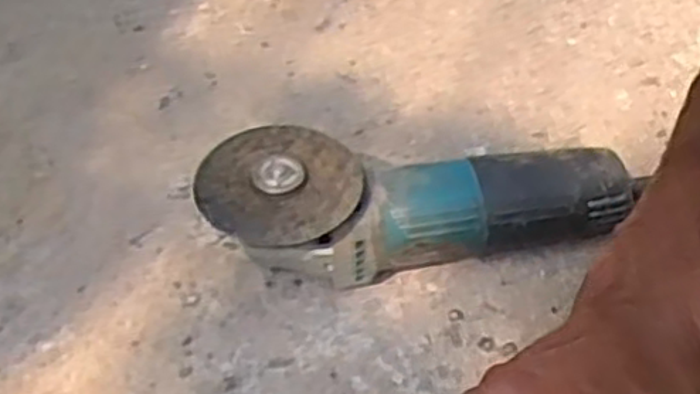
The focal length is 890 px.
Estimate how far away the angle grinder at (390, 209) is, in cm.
55.1
